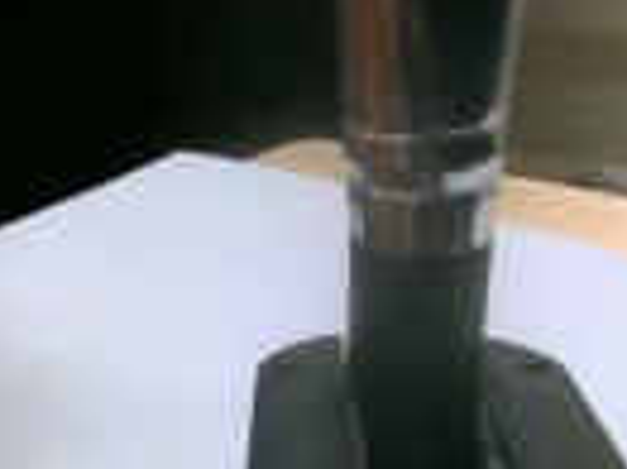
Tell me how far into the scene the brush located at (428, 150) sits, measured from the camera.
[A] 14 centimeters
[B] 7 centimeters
[B]
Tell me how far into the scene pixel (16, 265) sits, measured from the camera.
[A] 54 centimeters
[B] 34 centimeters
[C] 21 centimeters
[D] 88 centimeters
[A]
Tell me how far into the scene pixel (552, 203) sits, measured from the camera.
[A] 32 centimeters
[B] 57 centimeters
[B]
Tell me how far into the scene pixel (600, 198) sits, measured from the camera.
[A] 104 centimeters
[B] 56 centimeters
[B]
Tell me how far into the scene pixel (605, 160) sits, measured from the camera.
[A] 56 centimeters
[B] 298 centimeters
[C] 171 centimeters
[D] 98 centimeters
[C]
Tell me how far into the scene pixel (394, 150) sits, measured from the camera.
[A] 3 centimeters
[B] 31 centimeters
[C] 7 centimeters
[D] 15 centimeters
[C]
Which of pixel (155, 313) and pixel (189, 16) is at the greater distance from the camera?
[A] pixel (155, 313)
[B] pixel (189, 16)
[B]
